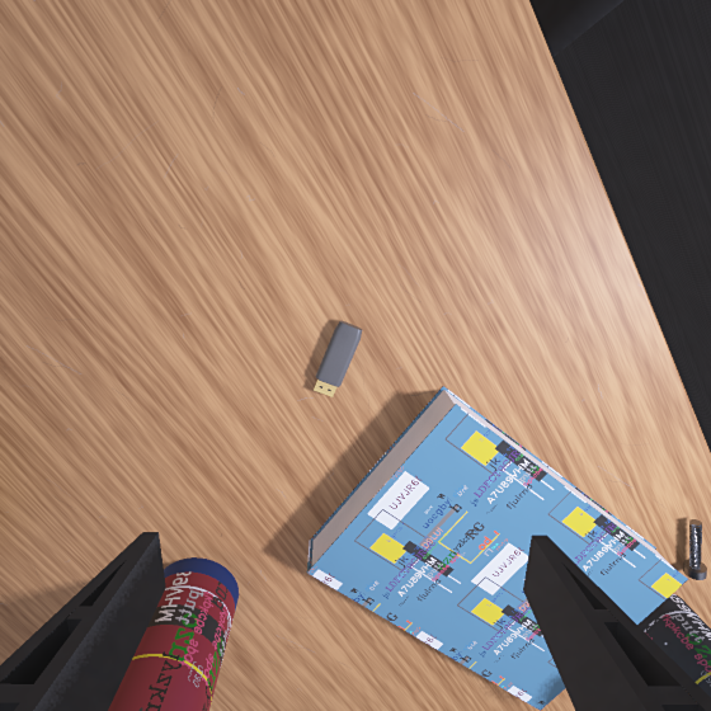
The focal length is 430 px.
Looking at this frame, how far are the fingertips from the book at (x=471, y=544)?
23.8 cm.
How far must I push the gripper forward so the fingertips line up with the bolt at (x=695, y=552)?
20.3 cm.
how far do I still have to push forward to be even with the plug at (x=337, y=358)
19.4 cm.
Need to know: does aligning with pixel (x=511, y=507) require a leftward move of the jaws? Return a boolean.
False
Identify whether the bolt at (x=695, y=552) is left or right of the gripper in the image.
Right.
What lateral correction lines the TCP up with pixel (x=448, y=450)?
Right 6.4 cm.
